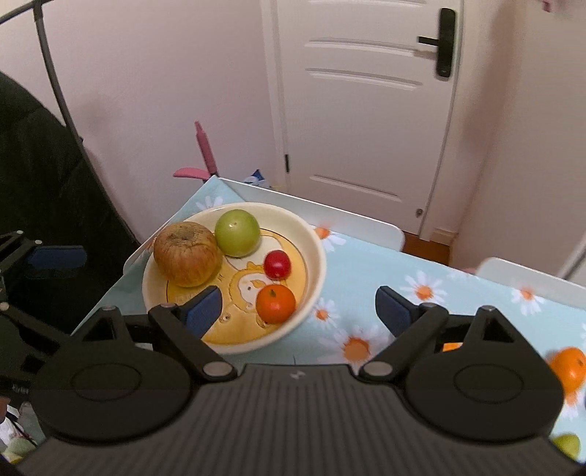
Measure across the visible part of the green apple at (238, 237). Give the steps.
True span ≈ 5.2 cm
Edges: (230, 210), (244, 255)
Apparent span = sqrt((244 - 230)^2 + (255 - 210)^2) = 47 px
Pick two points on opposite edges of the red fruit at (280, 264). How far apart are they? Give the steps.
True span ≈ 2.9 cm
Edges: (263, 264), (290, 264)
Apparent span = 290 - 263 = 27 px
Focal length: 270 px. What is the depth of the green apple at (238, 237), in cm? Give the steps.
Depth = focal length * true span / apparent span = 270 * 5.2 / 47 = 29.9 cm
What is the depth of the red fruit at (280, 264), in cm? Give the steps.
Depth = focal length * true span / apparent span = 270 * 2.9 / 27 = 29.0 cm
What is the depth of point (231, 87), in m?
0.967
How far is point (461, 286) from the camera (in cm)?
26.9
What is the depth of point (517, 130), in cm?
56.1
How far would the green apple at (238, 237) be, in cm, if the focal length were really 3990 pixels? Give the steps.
Depth = focal length * true span / apparent span = 3990 * 5.2 / 47 = 441.4 cm
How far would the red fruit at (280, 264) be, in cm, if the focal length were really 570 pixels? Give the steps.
Depth = focal length * true span / apparent span = 570 * 2.9 / 27 = 61.2 cm
